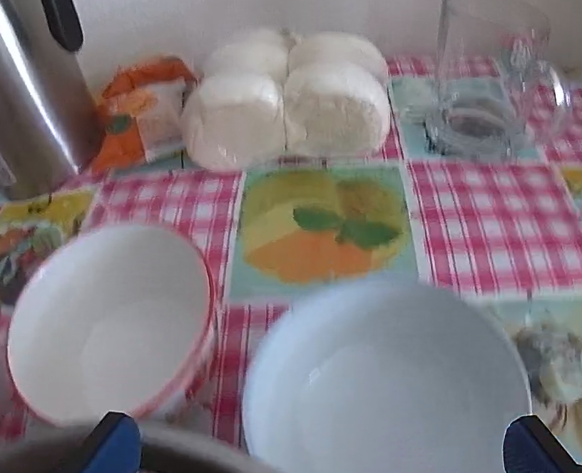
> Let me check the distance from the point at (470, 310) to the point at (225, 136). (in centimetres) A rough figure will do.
20
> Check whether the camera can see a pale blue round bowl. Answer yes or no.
Yes
